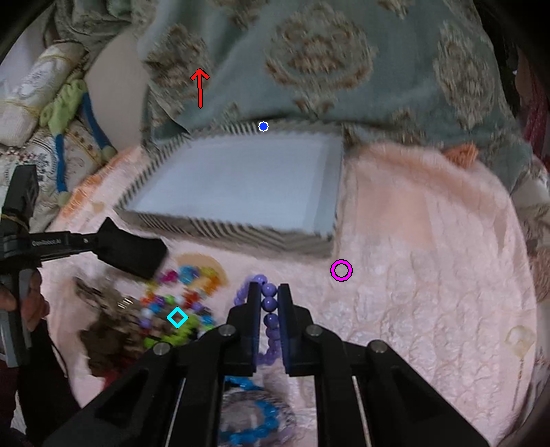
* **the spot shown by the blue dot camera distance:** 34 cm
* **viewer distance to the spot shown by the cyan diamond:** 17 cm
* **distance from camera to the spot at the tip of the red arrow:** 35 cm
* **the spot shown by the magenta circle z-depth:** 18 cm
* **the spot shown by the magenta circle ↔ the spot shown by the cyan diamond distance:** 15 cm
